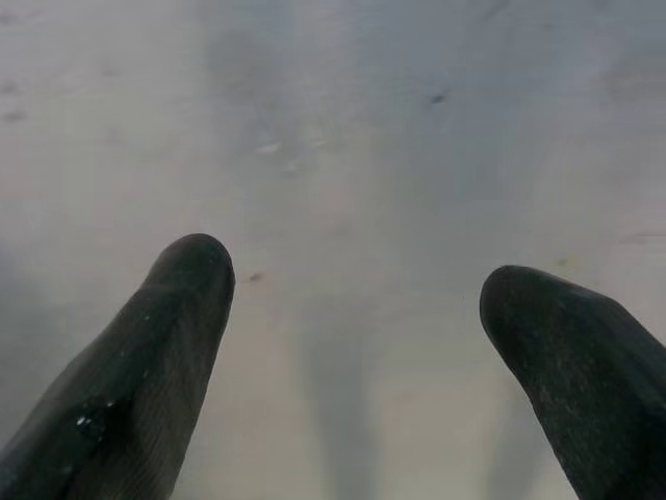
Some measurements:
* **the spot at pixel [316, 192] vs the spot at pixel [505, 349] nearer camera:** spot at pixel [505, 349]
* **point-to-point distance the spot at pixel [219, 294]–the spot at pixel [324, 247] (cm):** 30.8
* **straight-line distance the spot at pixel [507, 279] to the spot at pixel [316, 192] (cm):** 28.3
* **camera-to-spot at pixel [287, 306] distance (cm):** 43.7
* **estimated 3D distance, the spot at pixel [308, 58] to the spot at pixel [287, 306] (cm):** 23.8
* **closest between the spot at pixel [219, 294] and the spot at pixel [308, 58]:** spot at pixel [219, 294]
